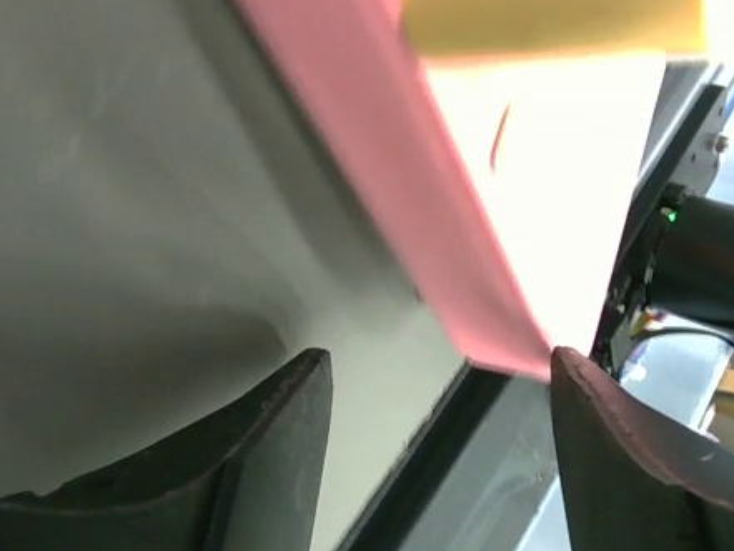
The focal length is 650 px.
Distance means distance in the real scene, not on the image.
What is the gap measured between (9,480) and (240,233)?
0.057m

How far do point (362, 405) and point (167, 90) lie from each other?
10.7cm

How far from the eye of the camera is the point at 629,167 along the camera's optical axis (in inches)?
6.55

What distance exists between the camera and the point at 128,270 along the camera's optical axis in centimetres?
11.6

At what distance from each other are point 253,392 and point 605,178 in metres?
0.098

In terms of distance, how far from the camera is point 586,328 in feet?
0.543

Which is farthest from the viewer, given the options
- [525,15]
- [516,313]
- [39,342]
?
[516,313]

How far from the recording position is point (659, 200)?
0.313 metres

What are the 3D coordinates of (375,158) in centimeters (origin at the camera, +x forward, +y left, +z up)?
(12.3, -0.2, 2.2)

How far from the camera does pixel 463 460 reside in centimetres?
25.1

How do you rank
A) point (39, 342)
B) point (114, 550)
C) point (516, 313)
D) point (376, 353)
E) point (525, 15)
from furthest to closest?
point (376, 353) > point (516, 313) > point (39, 342) > point (525, 15) > point (114, 550)

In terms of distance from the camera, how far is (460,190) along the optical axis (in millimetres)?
117

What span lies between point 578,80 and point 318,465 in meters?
0.097

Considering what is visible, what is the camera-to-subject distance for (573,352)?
134 millimetres

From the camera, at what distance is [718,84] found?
1.159ft

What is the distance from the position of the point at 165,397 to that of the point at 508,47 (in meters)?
0.092

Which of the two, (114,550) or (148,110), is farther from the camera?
(148,110)

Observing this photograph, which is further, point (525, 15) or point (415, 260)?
point (415, 260)

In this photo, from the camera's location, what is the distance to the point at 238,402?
0.111m

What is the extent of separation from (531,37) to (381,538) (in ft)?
0.651

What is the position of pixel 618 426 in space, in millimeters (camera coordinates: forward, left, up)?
(93, -37, -22)

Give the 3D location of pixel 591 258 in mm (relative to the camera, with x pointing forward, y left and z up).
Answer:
(159, -57, 4)
